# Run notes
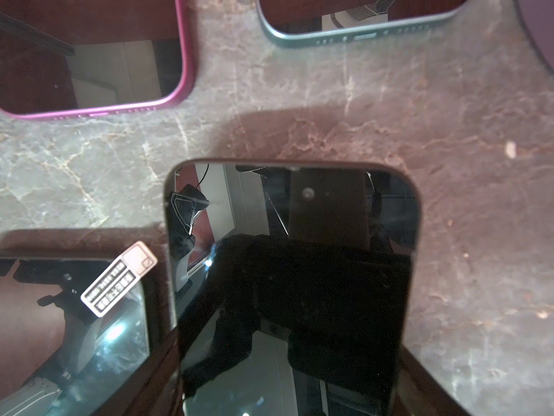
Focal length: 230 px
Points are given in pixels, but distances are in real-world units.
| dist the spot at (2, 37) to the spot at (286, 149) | 10.1 cm |
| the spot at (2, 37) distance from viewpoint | 7.6 cm |
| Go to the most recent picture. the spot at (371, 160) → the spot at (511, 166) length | 5.3 cm |
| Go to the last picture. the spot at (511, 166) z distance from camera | 8.8 cm |
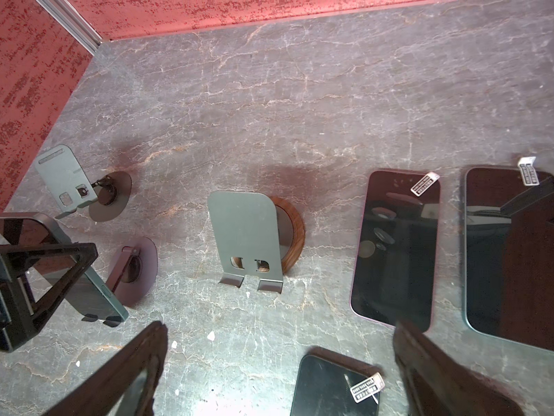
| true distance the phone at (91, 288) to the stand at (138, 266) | 7.8 cm |
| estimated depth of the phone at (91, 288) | 24.3 cm |
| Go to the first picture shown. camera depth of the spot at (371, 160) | 8.7 cm |
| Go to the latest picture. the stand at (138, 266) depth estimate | 32.1 cm |
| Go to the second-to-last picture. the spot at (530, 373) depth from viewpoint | 10.1 cm |
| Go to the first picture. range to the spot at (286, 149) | 8.7 cm |
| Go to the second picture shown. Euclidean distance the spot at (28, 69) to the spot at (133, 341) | 72.5 cm |
